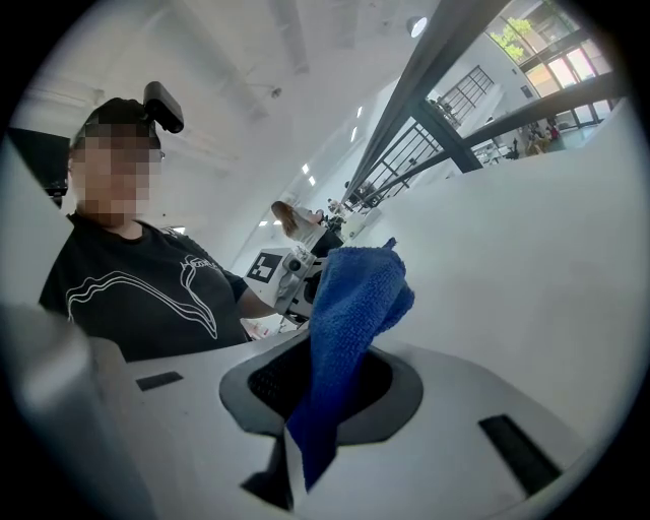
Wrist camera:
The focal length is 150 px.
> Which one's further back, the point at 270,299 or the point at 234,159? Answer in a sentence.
The point at 234,159 is further.
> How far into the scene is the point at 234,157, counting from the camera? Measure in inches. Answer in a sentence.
It's roughly 112.6 inches from the lens.
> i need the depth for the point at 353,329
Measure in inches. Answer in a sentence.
I'd estimate 3.2 inches.
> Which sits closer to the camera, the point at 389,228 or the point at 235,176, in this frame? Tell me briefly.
Looks like the point at 389,228.
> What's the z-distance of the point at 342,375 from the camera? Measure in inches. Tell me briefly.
Somewhere near 3.0 inches.
